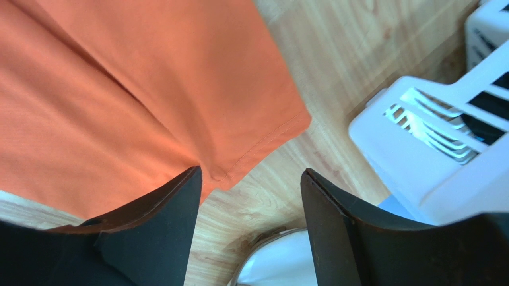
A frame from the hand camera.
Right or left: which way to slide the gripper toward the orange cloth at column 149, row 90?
I'm going with left.
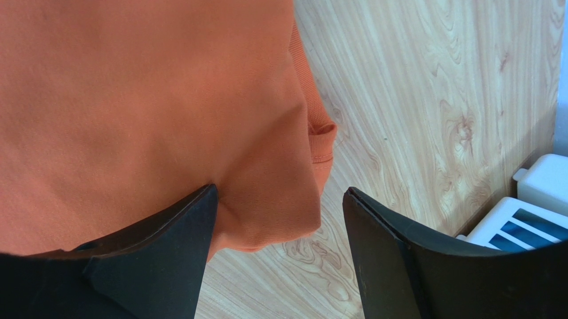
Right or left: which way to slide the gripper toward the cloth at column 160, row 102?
I'm going with left.
